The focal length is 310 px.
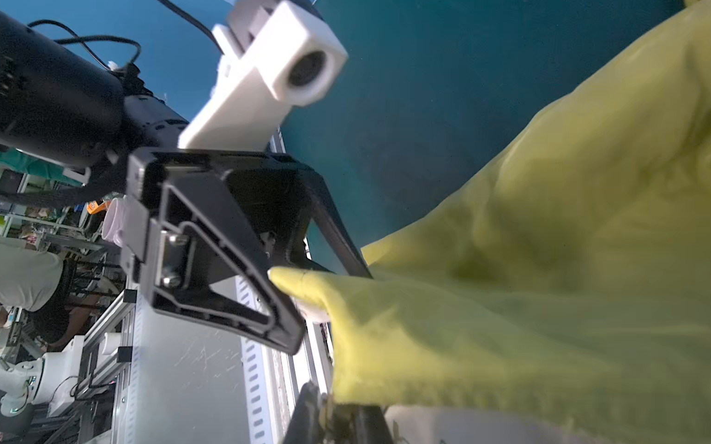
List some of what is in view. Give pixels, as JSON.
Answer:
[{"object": "jacket", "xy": [555, 277]}]

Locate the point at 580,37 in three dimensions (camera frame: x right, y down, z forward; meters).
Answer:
(0.165, -0.128, 0.245)

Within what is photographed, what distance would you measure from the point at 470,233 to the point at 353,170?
0.168 m

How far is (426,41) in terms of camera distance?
335 millimetres

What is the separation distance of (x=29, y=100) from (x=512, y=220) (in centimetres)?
26.2

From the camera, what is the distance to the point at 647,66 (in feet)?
0.534

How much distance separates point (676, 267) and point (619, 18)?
0.558 ft

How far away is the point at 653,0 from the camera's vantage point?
0.223 m

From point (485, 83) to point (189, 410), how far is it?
53.2 cm

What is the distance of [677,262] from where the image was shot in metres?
0.166

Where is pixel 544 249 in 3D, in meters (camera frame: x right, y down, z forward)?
(0.111, 0.016, 0.196)

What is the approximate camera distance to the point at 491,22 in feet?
0.962

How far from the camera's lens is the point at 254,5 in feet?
0.419

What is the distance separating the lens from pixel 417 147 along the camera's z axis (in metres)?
0.308

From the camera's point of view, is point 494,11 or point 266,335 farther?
point 494,11

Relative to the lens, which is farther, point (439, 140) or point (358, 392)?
point (439, 140)

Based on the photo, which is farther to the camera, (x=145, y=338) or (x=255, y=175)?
(x=145, y=338)

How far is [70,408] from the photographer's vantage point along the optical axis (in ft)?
2.413
